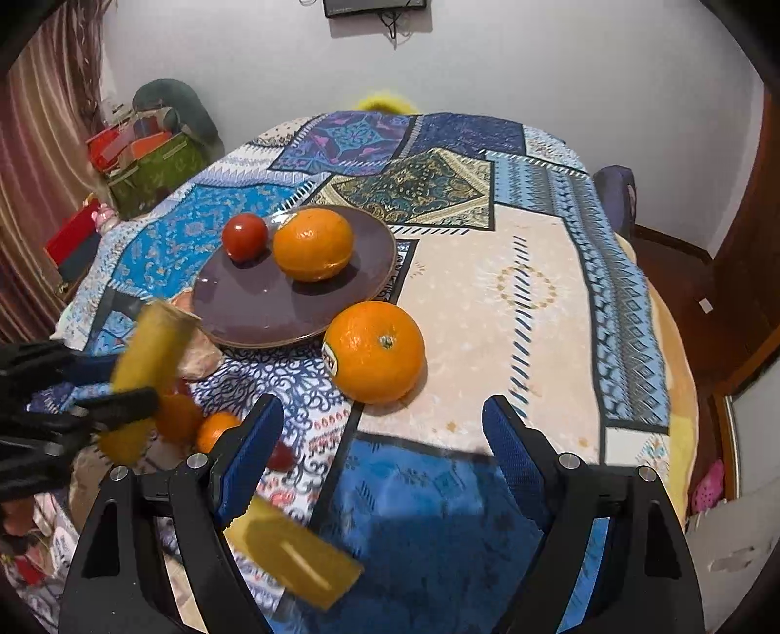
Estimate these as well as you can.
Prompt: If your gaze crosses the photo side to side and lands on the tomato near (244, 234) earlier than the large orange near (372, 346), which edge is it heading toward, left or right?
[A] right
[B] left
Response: A

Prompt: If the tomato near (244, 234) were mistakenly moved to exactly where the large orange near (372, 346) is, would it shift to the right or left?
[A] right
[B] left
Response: A

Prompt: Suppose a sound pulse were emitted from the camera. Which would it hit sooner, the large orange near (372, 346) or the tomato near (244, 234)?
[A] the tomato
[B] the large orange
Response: B

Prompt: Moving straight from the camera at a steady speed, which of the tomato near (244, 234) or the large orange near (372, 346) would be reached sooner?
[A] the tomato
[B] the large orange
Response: B

